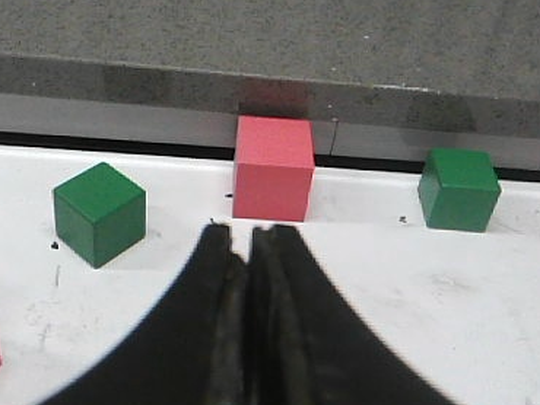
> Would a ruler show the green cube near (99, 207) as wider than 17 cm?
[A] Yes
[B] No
[B] No
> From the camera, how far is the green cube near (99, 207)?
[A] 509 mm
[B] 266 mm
[A] 509 mm
